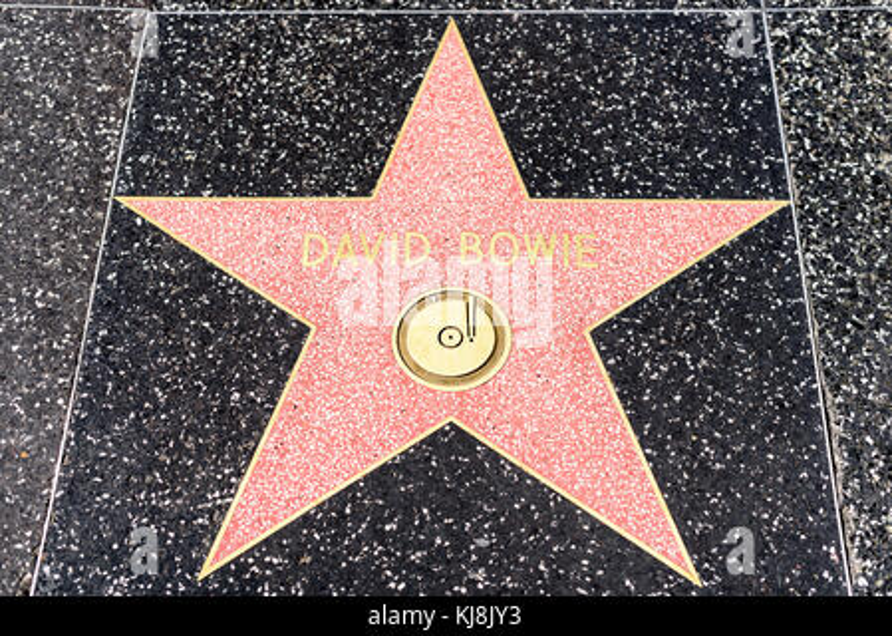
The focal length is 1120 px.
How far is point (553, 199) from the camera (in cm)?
152.0
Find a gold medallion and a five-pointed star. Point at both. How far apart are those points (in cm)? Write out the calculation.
Gold medallion: pixel (451, 340), depth ≈ 144.3 cm
Five-pointed star: pixel (366, 370), depth ≈ 143.3 cm
Gap in the image plane ≈ 11.6 cm
Depth gap = 144.3 - 143.3 = 1.0 cm
Distance = sqrt(gap in the image plane^2 + depth gap^2) = sqrt(11.6^2 + 1.0^2) = 11.6 cm
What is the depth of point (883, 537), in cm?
136.7
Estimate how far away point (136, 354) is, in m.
1.46
